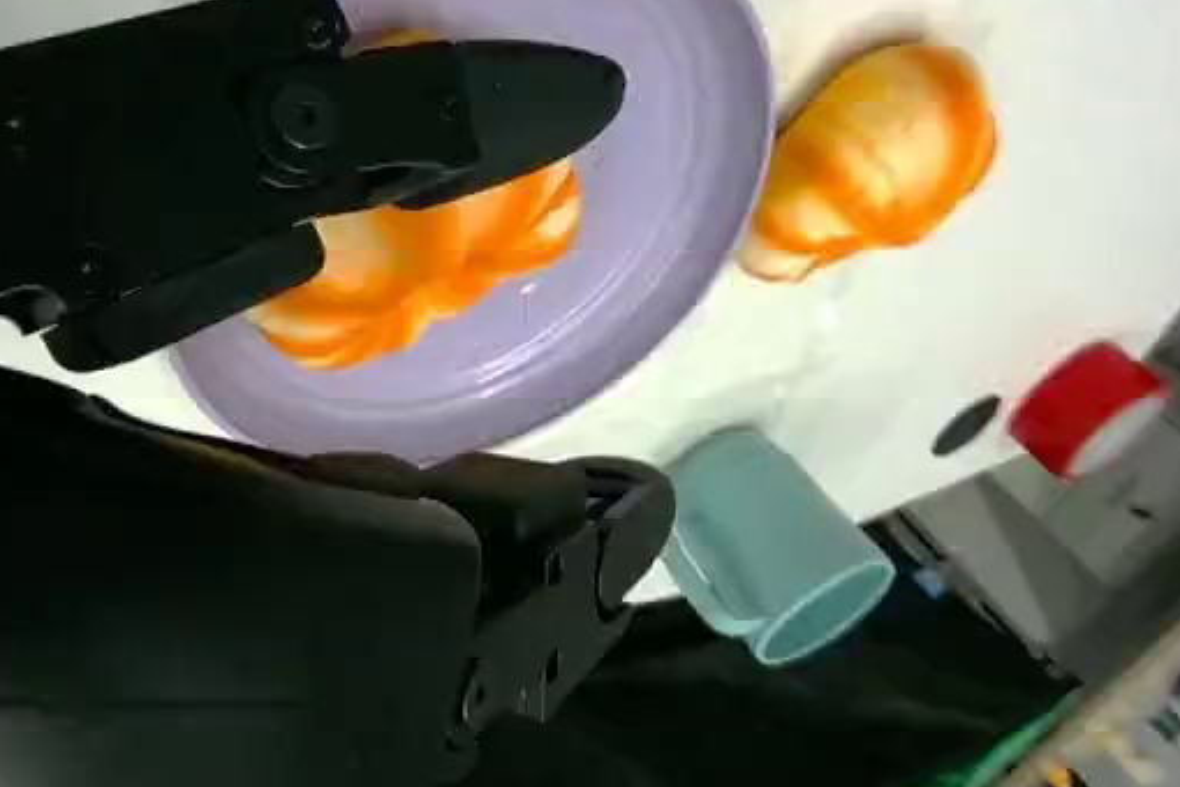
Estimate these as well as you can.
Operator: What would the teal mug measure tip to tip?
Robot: 119mm
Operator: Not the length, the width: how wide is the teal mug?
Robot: 83mm
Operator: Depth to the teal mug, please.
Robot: 420mm
